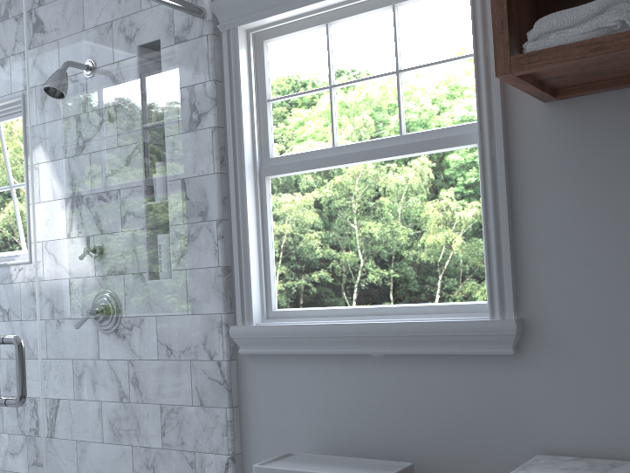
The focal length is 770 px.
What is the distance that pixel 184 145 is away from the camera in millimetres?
6144

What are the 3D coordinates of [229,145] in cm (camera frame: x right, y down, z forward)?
(-30, -31, 268)

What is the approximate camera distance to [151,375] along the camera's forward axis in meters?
5.08

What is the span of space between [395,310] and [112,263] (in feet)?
11.4

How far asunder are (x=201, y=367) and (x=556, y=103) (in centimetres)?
374

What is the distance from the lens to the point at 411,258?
1461 centimetres

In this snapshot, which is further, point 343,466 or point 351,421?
point 351,421

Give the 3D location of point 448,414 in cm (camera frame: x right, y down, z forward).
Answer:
(39, 52, 222)

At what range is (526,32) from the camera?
1.88 metres

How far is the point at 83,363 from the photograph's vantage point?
5.01m

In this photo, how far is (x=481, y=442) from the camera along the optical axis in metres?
2.16

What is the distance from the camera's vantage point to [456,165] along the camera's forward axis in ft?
48.5

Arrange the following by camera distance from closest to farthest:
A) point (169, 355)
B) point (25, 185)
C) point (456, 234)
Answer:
point (169, 355)
point (25, 185)
point (456, 234)

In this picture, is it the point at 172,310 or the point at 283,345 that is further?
the point at 172,310

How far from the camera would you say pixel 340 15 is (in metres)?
2.55

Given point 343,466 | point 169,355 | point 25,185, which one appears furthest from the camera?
point 25,185

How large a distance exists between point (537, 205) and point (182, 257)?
389 cm

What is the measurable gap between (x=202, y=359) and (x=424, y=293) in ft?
31.3

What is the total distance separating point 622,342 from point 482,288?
40.7ft

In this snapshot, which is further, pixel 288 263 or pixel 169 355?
pixel 288 263

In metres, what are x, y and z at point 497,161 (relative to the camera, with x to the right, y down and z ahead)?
(0.50, -0.21, 2.13)

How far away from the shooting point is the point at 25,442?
15.7ft

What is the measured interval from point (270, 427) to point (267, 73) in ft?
3.99
